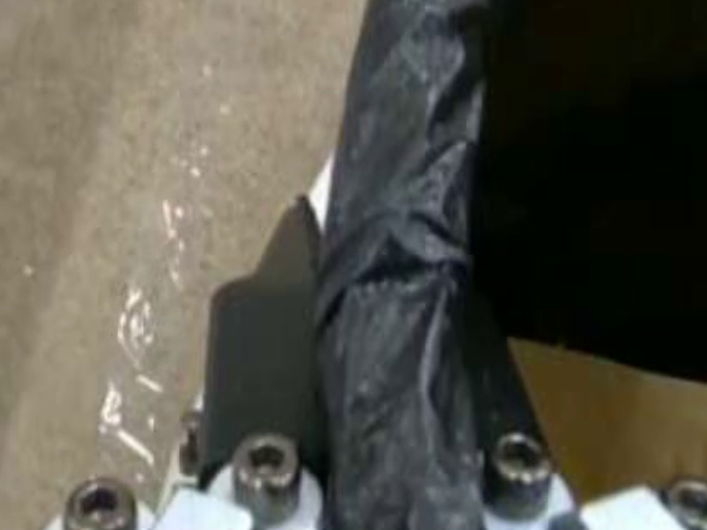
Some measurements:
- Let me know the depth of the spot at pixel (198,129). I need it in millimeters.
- 634mm
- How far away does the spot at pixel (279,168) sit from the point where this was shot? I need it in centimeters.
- 62.8cm
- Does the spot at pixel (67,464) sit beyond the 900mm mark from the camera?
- no
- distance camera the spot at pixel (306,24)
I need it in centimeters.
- 69.4cm
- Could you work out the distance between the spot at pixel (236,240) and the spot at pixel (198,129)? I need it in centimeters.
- 8.3cm
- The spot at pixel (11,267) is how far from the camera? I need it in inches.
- 22.1in
